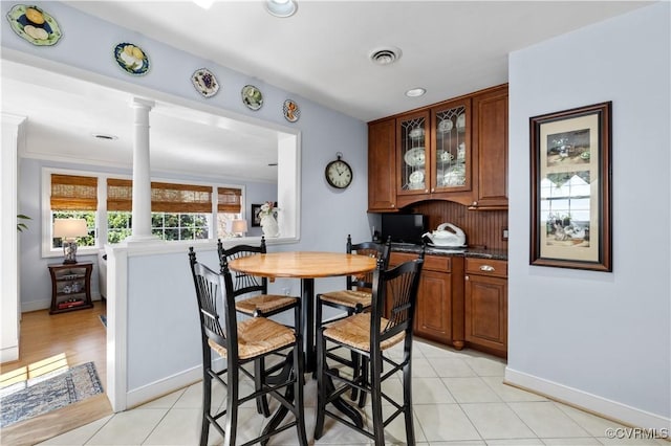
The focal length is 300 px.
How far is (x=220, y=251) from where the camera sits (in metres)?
1.81

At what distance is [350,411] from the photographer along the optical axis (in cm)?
175

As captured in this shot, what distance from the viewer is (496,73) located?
97.1 inches

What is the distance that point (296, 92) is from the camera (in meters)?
2.84

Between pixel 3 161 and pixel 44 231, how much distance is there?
2.51 metres

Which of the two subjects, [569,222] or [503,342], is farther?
[503,342]

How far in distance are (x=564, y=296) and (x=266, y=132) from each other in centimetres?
264

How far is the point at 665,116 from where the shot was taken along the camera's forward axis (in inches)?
65.9

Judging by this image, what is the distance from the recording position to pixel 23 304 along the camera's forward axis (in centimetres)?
423

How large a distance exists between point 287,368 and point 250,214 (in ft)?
18.3

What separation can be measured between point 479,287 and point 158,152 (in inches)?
186

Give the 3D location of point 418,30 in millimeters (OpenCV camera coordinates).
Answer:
(534, -1233, 1915)

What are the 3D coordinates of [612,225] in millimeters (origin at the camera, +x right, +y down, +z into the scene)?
(1697, 16, 1829)

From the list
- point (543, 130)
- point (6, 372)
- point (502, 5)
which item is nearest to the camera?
point (502, 5)

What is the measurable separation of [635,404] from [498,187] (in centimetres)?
170

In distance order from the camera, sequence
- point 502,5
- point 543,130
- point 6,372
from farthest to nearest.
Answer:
point 6,372
point 543,130
point 502,5

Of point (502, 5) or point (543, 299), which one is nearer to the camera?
point (502, 5)

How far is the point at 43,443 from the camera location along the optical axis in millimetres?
1628

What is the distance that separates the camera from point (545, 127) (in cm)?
207

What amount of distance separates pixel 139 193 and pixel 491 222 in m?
3.12

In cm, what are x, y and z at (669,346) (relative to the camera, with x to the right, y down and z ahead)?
(187, 69, 167)

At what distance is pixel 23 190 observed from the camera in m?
4.30

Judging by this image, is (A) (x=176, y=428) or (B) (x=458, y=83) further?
(B) (x=458, y=83)
